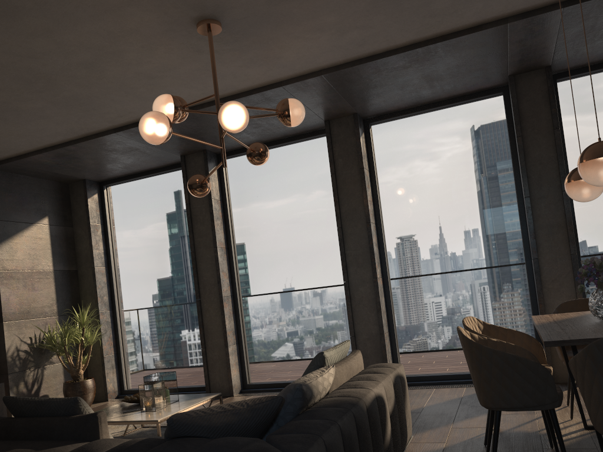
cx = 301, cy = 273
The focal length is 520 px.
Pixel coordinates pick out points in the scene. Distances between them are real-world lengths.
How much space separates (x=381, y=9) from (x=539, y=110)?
2.20 metres

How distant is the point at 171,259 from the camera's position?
6893 mm

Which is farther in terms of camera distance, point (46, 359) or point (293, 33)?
point (46, 359)

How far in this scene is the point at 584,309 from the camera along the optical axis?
4100 millimetres

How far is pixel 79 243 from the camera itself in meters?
7.12

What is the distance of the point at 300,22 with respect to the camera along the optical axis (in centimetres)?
371

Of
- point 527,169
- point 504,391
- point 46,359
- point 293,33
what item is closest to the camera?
point 504,391

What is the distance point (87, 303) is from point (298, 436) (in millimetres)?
5845

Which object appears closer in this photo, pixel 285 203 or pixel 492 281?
pixel 492 281

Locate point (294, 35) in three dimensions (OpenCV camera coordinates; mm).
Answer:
(-55, -1782, 3880)

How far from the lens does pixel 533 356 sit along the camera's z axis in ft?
10.3

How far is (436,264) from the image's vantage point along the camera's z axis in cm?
562

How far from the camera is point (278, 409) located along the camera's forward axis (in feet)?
7.86

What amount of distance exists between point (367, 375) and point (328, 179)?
342 cm

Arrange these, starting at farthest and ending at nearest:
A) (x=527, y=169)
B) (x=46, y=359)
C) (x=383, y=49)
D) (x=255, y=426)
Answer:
(x=46, y=359) > (x=527, y=169) > (x=383, y=49) > (x=255, y=426)

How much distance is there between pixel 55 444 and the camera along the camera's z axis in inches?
93.6

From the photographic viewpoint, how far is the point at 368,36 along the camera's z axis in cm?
403

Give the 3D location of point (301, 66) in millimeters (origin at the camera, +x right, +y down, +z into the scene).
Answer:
(-3, -1768, 4430)

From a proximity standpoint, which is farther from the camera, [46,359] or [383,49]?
[46,359]

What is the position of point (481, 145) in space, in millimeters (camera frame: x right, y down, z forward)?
(1884, -1341, 5447)

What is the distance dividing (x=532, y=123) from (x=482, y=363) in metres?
3.20

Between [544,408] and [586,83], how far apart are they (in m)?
3.81

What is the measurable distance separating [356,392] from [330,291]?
3.40 metres
